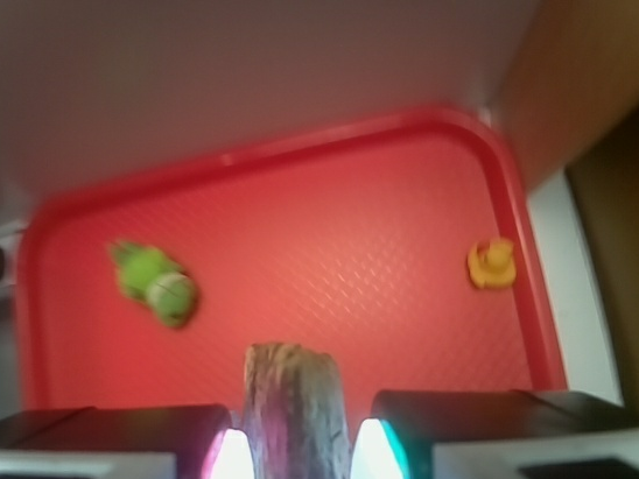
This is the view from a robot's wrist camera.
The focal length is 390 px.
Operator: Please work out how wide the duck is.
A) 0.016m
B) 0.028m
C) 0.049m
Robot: B) 0.028m
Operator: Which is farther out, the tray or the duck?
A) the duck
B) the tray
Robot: B) the tray
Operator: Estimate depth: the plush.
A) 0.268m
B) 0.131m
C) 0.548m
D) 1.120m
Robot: A) 0.268m
